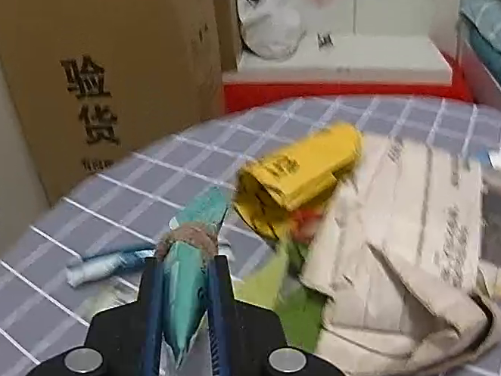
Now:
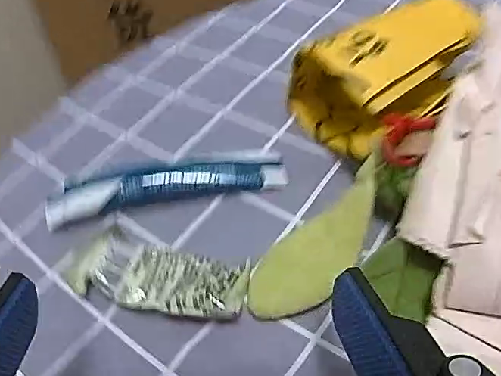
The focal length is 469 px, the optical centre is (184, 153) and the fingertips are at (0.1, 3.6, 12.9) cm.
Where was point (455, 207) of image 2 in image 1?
[335, 265]
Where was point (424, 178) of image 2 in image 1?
[315, 249]
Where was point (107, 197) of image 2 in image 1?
[114, 265]
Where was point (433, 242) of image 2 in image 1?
[321, 286]
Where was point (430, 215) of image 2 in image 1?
[319, 270]
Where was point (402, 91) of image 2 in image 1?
[310, 194]
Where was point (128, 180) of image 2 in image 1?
[125, 254]
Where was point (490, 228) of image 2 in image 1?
[358, 276]
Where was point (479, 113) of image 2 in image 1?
[352, 208]
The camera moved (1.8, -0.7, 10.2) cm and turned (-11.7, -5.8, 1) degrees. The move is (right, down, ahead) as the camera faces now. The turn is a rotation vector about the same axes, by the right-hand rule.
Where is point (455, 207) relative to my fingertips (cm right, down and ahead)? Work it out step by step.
Match in image 1: (335, 265)
Lens distortion: too large to triangulate
Estimated depth ≈ 13.1 cm
Right of the camera ≈ 8.7 cm
Down from the camera ≈ 1.7 cm
Offset = (right, down, depth) − fingertips = (8.7, 1.7, 13.1) − (0.1, 3.6, 12.9) = (8.6, -1.9, 0.2) cm
Between the fingers? no
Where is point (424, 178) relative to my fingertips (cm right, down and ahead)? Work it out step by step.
Match in image 1: (315, 249)
Lens distortion: too large to triangulate
Estimated depth ≈ 13.9 cm
Right of the camera ≈ 7.9 cm
Down from the camera ≈ 0.8 cm
Offset = (right, down, depth) − fingertips = (7.9, 0.8, 13.9) − (0.1, 3.6, 12.9) = (7.8, -2.8, 1.0) cm
Between the fingers? no
